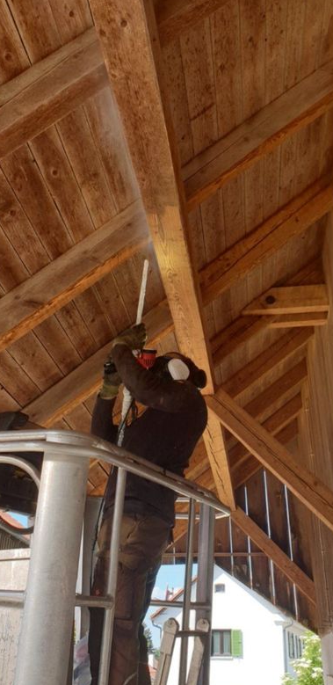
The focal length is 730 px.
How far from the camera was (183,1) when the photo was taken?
2514mm

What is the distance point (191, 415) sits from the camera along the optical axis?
2379 millimetres

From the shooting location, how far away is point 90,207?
329 centimetres

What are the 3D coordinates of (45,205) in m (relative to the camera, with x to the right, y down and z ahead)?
(-0.52, -0.59, 3.14)

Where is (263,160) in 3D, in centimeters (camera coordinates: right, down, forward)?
(52, -98, 394)

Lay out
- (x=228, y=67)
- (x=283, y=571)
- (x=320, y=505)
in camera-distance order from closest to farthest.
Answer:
(x=228, y=67) → (x=320, y=505) → (x=283, y=571)

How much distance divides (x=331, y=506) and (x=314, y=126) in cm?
230

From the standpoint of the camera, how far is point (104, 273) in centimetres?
341

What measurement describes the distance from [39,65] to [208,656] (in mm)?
1971

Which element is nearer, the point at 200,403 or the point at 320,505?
the point at 200,403

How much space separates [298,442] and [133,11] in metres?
7.58

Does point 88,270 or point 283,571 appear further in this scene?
point 283,571

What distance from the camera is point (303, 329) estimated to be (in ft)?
21.3

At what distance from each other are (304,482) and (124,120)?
2972 millimetres

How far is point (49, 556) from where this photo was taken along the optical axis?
55.3 inches

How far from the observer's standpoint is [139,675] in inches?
86.9

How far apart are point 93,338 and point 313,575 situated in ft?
18.3

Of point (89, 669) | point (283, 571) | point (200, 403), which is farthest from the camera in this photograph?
point (283, 571)

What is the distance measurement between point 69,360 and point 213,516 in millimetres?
2035

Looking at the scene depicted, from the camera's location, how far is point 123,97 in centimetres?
234

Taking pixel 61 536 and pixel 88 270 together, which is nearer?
pixel 61 536

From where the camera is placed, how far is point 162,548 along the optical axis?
213 cm

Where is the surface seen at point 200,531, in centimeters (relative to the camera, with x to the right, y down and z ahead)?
(11, 61, 236)
